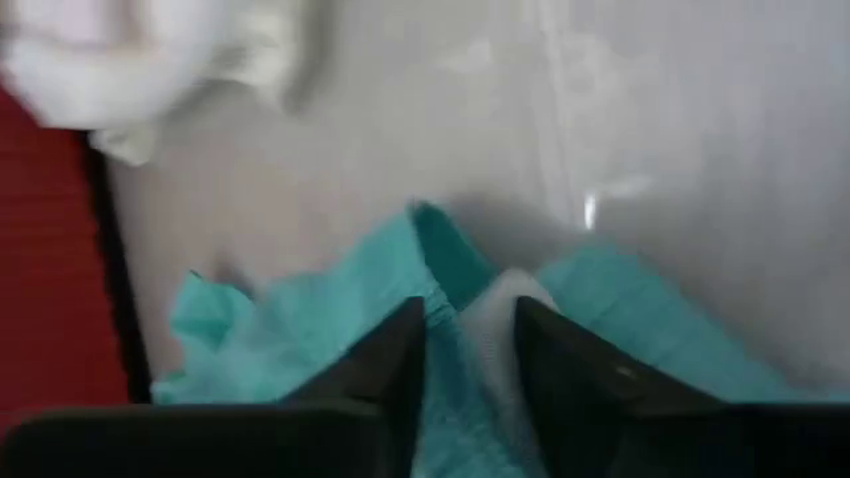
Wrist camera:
Give the lateral move that would center the gripper on the white garment at [101, 71]. Measure in m. A rough figure will do. Answer in a sentence.
Answer: I'd say 0.20 meters to the left.
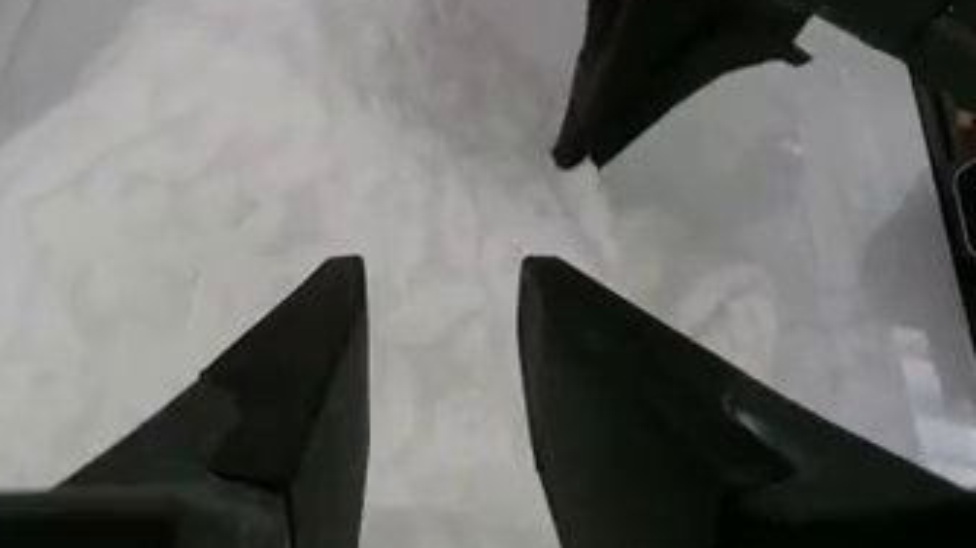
Give the lateral move that would center the gripper on the white garment at [304, 120]. Measure in m. A rough figure will do. Answer in a sentence.
Answer: I'd say 0.03 meters to the left.
